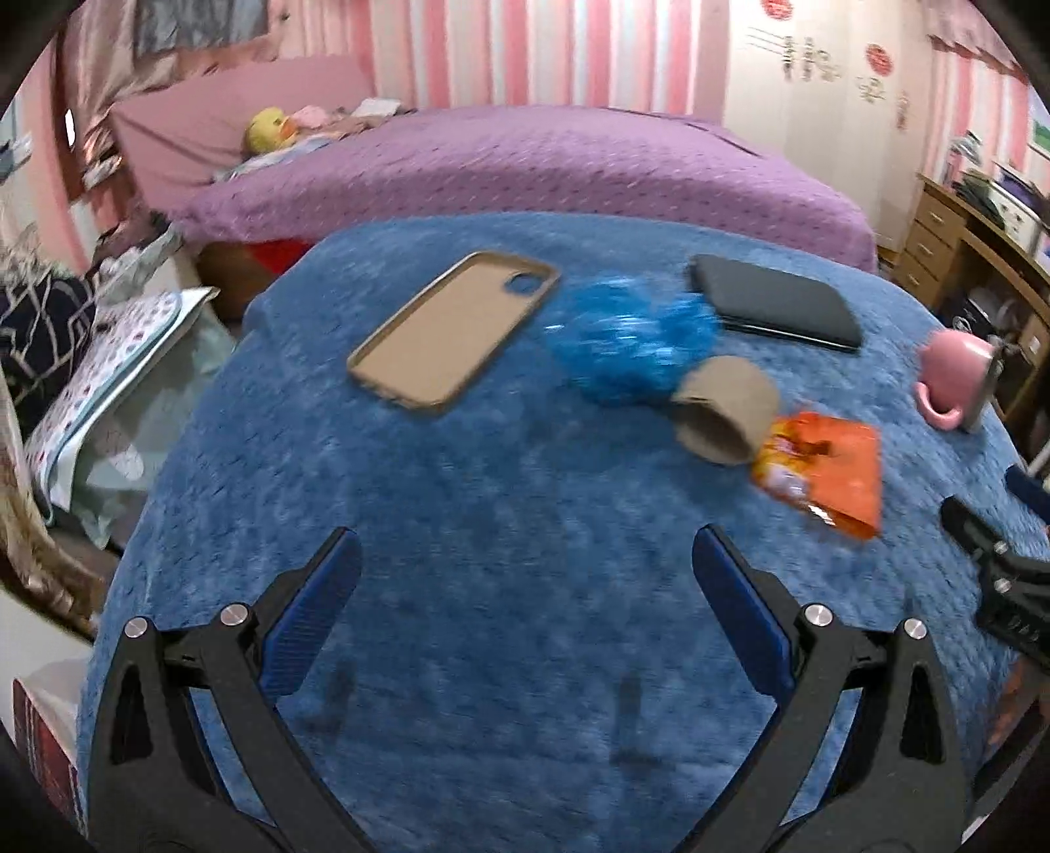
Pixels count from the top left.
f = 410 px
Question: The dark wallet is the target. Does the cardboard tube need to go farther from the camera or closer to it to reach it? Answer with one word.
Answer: Farther.

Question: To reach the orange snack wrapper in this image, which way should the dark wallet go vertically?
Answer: Down.

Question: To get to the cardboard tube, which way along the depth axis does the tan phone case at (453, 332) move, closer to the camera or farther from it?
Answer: Closer.

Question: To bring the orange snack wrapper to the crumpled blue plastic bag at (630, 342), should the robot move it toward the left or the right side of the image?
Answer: Left.

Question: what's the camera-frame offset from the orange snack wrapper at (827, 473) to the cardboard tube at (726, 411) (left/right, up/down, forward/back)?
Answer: Left: 6.4 cm / up: 3.1 cm / forward: 0.2 cm.

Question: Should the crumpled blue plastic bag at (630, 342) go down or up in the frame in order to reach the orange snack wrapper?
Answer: Down.

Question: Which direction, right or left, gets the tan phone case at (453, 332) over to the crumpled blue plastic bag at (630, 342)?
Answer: Right.

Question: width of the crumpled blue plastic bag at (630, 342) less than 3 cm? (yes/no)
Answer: No.

